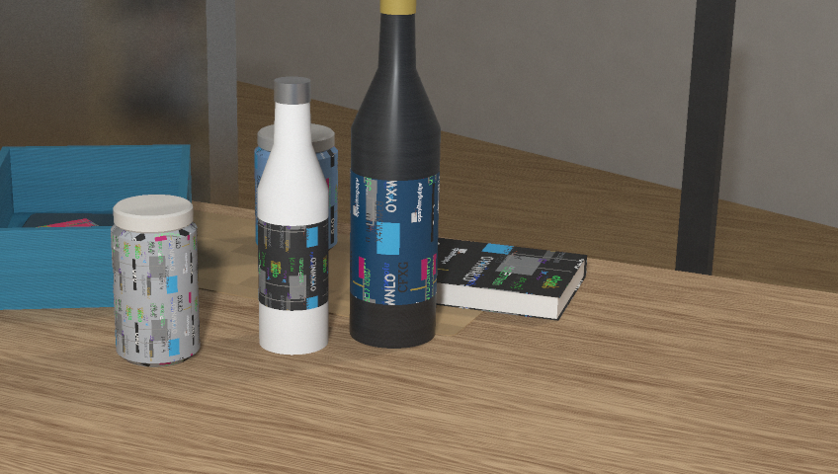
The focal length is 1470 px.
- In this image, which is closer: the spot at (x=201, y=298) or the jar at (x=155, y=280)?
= jar at (x=155, y=280)
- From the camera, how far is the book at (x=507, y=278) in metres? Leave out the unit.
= 1.4
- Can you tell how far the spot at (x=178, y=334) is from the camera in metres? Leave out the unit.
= 1.2
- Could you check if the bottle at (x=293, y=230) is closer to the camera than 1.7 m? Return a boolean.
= true
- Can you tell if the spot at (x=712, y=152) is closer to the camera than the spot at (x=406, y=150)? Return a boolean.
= false
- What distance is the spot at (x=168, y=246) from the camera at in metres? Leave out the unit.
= 1.2
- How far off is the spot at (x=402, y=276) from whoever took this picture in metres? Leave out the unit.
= 1.2
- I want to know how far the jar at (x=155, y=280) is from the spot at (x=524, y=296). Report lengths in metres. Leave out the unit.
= 0.3
